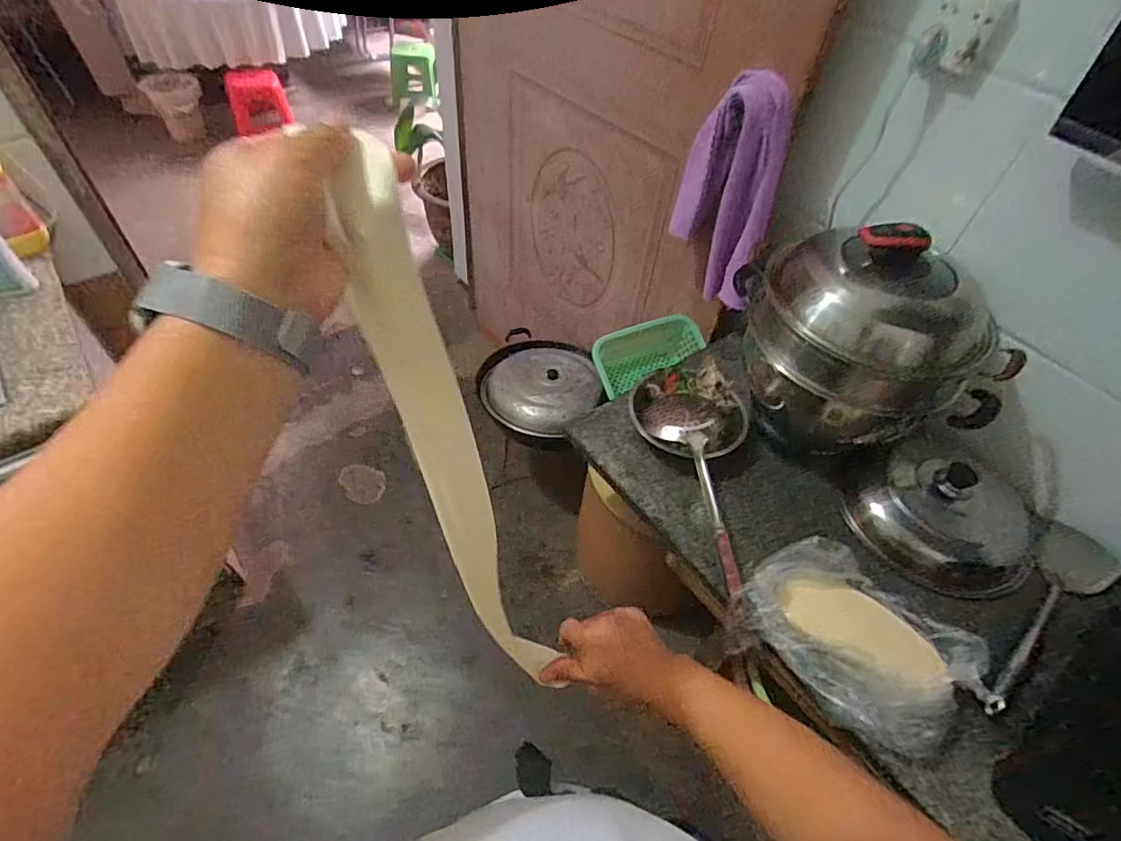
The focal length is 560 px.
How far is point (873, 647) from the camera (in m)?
0.711
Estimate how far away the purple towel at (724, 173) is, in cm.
99.1
